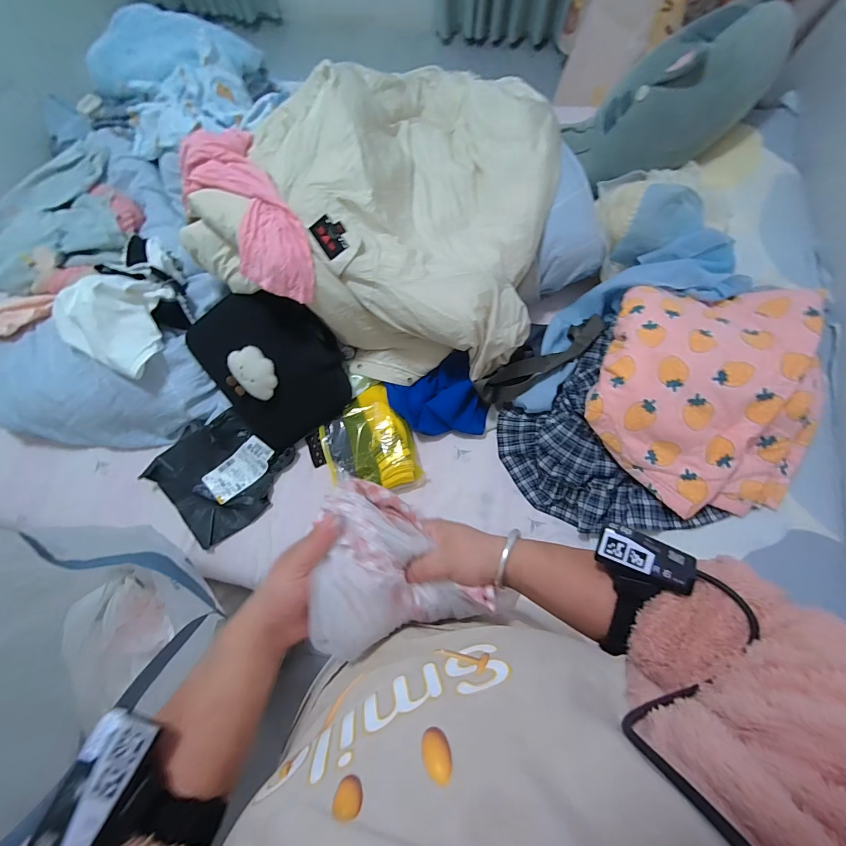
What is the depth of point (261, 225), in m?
0.626
